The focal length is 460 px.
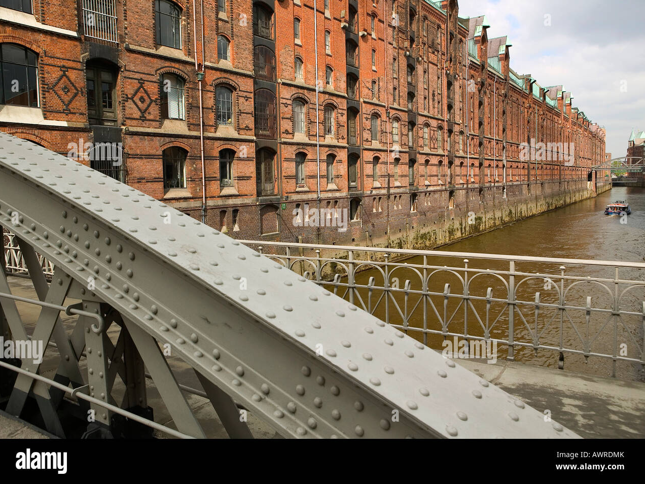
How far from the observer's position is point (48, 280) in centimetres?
987

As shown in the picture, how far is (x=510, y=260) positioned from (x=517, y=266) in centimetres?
2159

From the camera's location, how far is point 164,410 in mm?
3538

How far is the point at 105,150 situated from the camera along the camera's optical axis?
46.6 ft

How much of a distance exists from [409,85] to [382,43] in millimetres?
4242

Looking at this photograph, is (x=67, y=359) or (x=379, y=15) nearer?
(x=67, y=359)

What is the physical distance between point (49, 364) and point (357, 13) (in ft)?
85.6

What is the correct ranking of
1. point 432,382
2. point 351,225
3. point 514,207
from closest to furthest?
1. point 432,382
2. point 351,225
3. point 514,207

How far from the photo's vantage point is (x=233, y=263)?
2033 millimetres

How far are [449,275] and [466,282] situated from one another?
17.1 m

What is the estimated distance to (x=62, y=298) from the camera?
234cm

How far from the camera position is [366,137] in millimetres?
26827

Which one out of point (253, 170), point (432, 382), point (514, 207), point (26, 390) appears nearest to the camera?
point (432, 382)

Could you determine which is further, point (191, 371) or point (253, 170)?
point (253, 170)

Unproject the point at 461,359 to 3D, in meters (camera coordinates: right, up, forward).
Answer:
(1.52, -1.30, 5.12)

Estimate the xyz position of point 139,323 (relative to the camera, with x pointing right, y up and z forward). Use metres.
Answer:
(-0.75, -0.34, 1.91)

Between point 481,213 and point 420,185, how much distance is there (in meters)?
12.6

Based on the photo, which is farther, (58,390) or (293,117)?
(293,117)

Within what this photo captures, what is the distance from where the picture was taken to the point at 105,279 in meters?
2.08

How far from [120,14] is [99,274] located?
49.8 feet

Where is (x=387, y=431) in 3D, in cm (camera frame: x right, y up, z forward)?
(21, -61, 150)

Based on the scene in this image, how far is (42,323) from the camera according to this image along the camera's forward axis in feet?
8.17

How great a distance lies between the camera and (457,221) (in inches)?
1490
